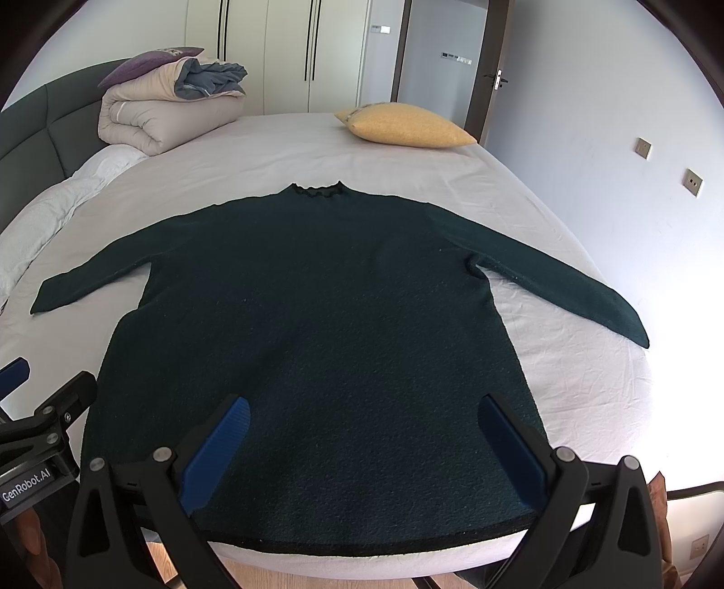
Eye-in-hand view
Tell me which of the surface at (548,279) and the surface at (578,164) sits nearer to the lens.
The surface at (548,279).
Depth ordering question: the surface at (178,181) in front of the surface at (302,133) relative to the camera?
Yes.
What's the length of the vector from the surface at (516,109) to the surface at (251,468)? [cm]
252.9 centimetres.
Depth to the surface at (251,468), please. [cm]
18.1 centimetres.
The surface at (516,109) or the surface at (141,432): which one is nearer the camera?
The surface at (141,432).
